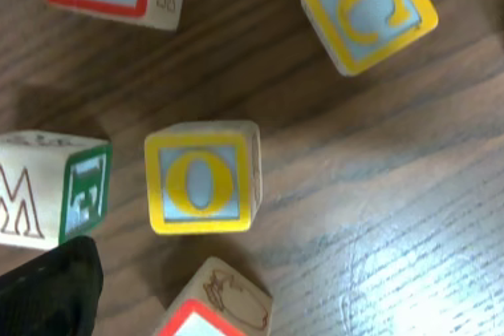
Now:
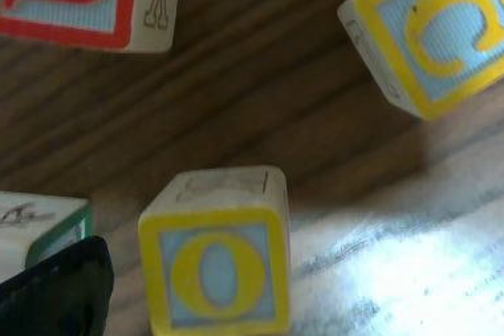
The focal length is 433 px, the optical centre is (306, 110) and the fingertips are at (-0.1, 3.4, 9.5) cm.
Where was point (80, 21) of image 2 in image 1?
out of view
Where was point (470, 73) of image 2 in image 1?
[383, 42]
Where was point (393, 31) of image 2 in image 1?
[328, 11]
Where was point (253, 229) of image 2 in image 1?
[226, 150]
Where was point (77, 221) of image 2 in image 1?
[101, 152]
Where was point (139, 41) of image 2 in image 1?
[153, 16]
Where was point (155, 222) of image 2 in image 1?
[157, 141]
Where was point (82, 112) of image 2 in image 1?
[110, 74]
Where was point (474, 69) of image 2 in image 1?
[386, 39]
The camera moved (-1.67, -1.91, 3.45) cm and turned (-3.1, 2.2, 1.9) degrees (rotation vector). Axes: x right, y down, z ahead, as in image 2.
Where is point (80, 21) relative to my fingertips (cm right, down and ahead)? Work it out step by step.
Same point in image 1: out of view, so can't triangulate
Estimated depth ≈ 8.3 cm
Right of the camera = (x - centre x) · depth / focal length = (80 - 306) · 8.3 / 433 = -4.3 cm
Down from the camera = (y - centre y) · depth / focal length = (21 - 110) · 8.3 / 433 = -1.7 cm
Offset = (right, down, depth) - fingertips = (-4.3, -1.7, 8.3) - (-0.1, 3.4, 9.5) = (-4.2, -5.1, -1.2) cm
Between the fingers? no
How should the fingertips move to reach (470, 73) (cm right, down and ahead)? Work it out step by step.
Same point in image 1: (383, 42)
Lens distortion: small
With the camera's turn undone = (383, 42) rotated by (3.1, -2.2, -1.9) degrees = (364, 16)
Disparity in x = 364 - 470 = -106 px
Pixels from centre = 364 - 306 = 58 px
Depth = (focal length · move right - pixels from centre · move ahead) / disparity = (433 · (-1.67) - 58 · 3.45) / (-106) = (-723.11 - 200.1) / (-106) = -923.21 / (-106) = 8.7 cm
Right of the camera = (x - centre x) · depth / focal length = (470 - 306) · 8.7 / 433 = 3.3 cm
Down from the camera = (y - centre y) · depth / focal length = (73 - 110) · 8.7 / 433 = -0.7 cm
Offset = (right, down, depth) - fingertips = (3.3, -0.7, 8.7) - (-0.1, 3.4, 9.5) = (3.4, -4.1, -0.8) cm
Between the fingers? no
